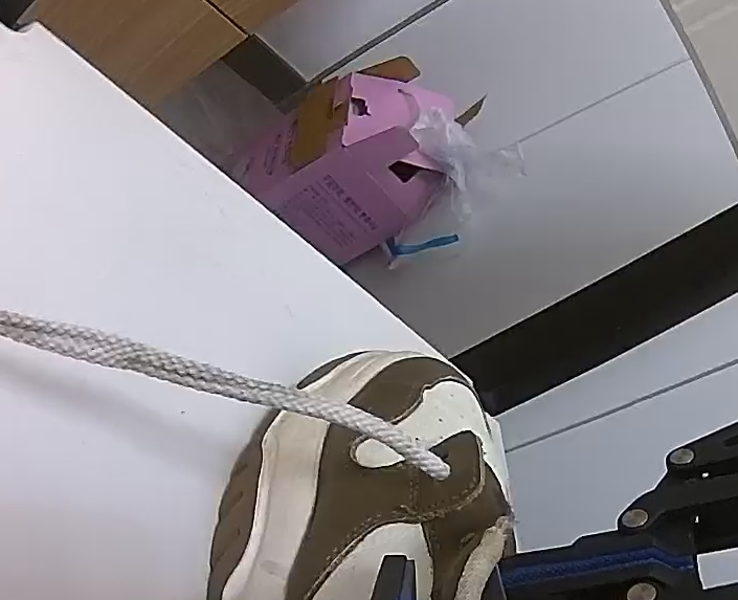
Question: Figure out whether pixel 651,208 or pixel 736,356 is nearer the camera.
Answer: pixel 736,356

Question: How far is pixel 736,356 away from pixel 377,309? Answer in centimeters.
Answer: 36.8

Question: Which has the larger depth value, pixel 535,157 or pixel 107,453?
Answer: pixel 535,157

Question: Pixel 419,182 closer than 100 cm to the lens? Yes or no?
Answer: Yes

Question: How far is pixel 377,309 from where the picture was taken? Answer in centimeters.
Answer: 37.3

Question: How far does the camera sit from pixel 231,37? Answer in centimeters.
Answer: 65.8

